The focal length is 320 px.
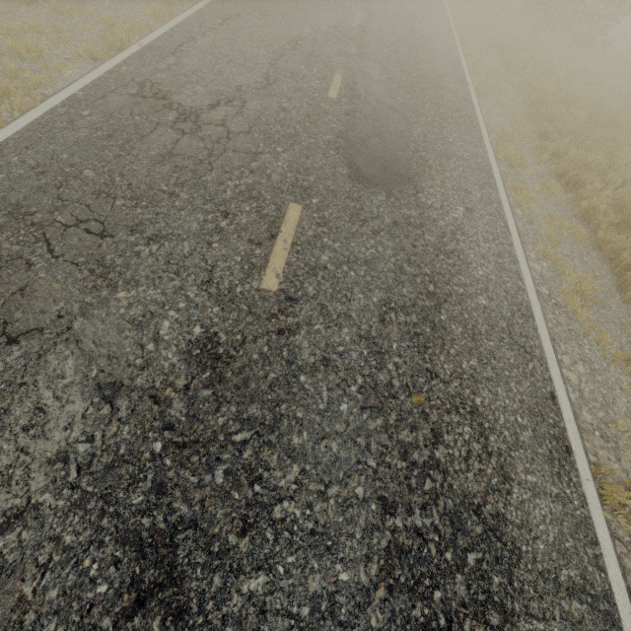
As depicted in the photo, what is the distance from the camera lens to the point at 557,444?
10.9ft

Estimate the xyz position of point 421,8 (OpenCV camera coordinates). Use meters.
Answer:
(4.19, -12.15, 12.48)

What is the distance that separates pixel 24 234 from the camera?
311 centimetres

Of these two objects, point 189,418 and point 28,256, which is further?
point 28,256

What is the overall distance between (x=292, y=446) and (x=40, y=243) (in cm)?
312

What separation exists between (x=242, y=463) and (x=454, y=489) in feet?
6.04

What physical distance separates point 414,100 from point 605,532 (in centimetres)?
819

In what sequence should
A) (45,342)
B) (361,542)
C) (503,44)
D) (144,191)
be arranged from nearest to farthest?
(361,542)
(45,342)
(144,191)
(503,44)

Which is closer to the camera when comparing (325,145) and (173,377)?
(173,377)

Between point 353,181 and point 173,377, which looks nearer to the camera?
point 173,377

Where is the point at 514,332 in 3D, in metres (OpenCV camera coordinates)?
(2.54, 0.22, 4.04)

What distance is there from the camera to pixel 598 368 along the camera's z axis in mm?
4332

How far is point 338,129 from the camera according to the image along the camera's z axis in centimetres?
559

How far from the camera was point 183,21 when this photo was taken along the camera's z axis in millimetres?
6793

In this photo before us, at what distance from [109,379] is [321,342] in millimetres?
1854

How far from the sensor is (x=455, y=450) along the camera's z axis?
2949 mm

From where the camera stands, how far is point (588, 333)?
4641 millimetres

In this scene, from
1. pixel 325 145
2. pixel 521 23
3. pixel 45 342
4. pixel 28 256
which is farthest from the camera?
pixel 521 23

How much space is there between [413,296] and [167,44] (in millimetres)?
6707

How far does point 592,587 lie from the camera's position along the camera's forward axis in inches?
104

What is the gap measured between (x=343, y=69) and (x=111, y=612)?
9.18m

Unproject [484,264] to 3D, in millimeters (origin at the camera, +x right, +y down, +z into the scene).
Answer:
(2479, -744, 4625)

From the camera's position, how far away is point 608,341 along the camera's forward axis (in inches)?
184
